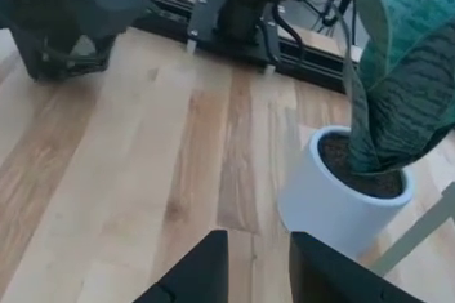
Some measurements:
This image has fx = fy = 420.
The gripper is lined up with the plant seen at (413, 71) once it moves 10 cm to the right and 3 cm up.
Depth-wise, along the approach, the plant seen at (413, 71) lies in front of the fingers by 15 cm.
